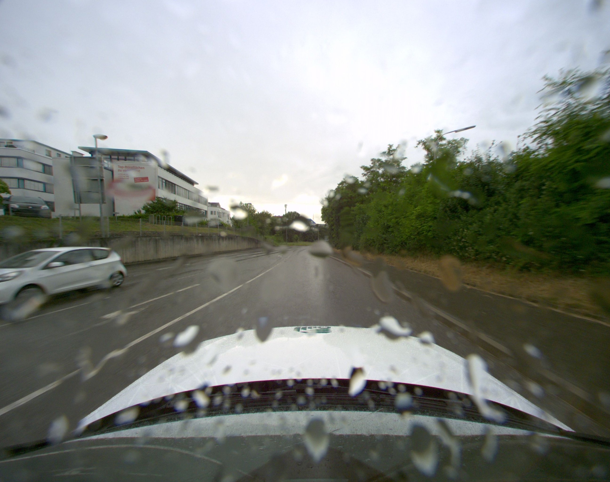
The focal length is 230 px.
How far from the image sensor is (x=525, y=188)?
6.43m

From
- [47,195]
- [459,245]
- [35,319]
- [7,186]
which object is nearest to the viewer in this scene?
[35,319]

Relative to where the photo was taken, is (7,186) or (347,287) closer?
(347,287)

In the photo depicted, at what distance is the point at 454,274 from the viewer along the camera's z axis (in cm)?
791

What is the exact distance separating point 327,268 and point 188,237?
53.4 feet

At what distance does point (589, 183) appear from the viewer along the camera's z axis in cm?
509

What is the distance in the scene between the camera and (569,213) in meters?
4.85

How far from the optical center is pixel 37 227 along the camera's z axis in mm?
12070

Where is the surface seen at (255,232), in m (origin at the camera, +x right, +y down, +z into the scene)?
(-10.44, -1.34, 44.15)

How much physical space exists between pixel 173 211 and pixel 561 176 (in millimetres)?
39049

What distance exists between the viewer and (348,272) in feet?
36.5

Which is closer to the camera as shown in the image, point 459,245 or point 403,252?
point 459,245

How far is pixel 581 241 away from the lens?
4691mm

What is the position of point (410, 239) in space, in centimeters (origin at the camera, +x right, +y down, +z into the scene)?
(560, -3, 1267)

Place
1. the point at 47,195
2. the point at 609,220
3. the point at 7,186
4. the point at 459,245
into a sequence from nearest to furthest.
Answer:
the point at 609,220
the point at 459,245
the point at 7,186
the point at 47,195

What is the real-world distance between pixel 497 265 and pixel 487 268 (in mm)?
475

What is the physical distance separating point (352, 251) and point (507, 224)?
18662 millimetres

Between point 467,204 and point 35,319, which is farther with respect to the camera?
point 467,204

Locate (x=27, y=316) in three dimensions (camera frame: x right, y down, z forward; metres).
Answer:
(-7.23, 1.96, 5.87)

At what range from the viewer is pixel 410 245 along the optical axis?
12764mm

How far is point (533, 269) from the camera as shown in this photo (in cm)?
583

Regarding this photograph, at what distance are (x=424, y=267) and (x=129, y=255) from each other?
1222cm

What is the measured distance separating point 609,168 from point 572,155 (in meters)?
0.95
